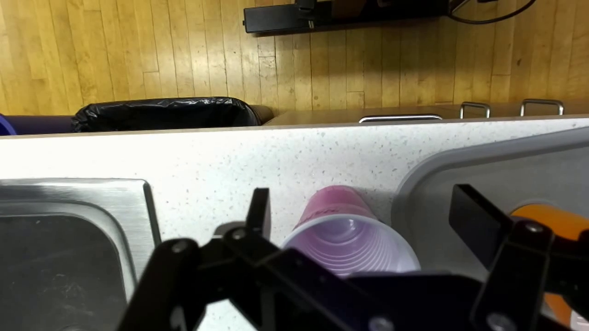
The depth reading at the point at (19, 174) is 0.34 m.
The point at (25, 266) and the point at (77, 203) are 0.27 m apart.
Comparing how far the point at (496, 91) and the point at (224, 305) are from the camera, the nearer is the point at (224, 305).
